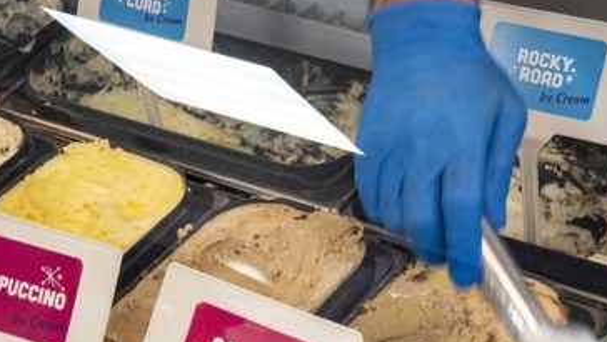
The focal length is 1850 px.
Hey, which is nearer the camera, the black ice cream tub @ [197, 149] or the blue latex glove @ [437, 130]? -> The blue latex glove
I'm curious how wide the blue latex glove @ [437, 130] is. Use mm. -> Approximately 115 millimeters
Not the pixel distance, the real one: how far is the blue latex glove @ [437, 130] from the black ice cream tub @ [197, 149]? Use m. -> Approximately 0.293 meters
